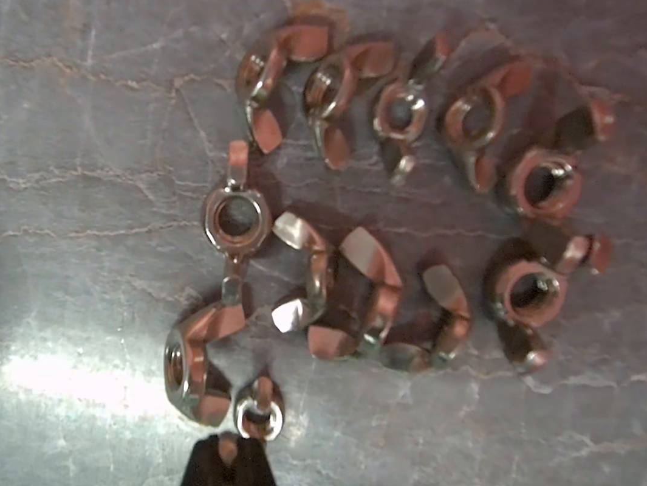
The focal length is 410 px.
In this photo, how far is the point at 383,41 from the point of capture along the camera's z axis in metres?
0.119

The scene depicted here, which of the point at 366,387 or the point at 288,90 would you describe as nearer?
the point at 288,90

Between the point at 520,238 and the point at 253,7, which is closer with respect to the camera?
the point at 253,7

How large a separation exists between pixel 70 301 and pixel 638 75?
174 mm

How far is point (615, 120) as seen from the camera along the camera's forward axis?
5.43 inches

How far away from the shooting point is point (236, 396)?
0.129 m

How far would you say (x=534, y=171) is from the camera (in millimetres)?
135

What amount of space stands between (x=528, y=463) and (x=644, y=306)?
0.057 meters

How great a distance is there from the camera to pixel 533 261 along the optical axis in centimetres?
13.4

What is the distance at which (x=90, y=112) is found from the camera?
0.105 meters

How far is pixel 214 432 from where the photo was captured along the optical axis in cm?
12.9

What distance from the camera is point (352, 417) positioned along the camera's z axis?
0.139 m

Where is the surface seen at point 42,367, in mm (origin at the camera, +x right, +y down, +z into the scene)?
(-89, 37, 114)

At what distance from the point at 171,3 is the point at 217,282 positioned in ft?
0.248

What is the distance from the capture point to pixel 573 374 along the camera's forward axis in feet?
0.498

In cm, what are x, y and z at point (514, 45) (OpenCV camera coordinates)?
(5.0, -5.1, 12.8)

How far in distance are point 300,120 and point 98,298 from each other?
79 millimetres

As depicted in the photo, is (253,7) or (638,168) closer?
(253,7)

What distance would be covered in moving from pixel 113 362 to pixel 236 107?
0.083 m

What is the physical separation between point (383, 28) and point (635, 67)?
0.232 ft

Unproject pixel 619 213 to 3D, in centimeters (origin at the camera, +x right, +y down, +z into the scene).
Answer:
(8.3, -0.8, 14.4)
